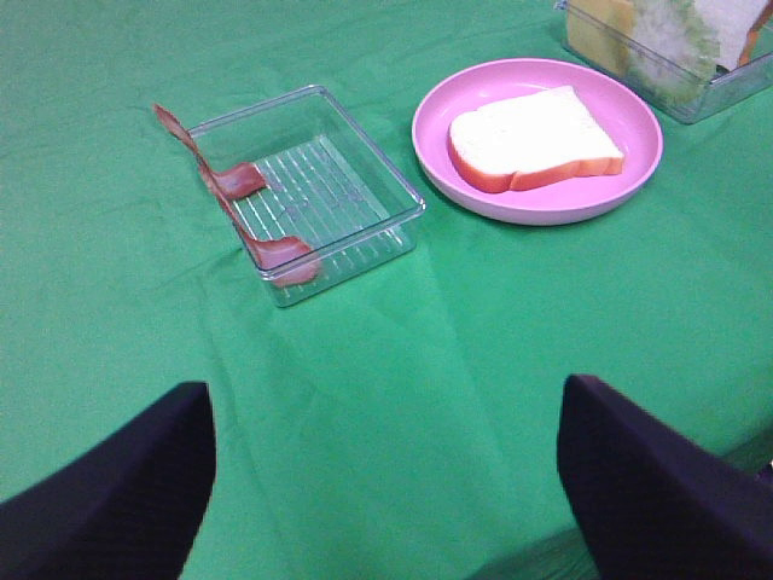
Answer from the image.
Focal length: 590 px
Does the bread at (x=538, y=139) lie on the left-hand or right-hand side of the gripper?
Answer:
right
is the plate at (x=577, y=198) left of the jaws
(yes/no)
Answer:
no
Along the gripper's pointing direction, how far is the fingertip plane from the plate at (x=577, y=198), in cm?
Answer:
38.0 cm
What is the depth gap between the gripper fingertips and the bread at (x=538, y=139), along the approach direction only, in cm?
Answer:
41.6 cm
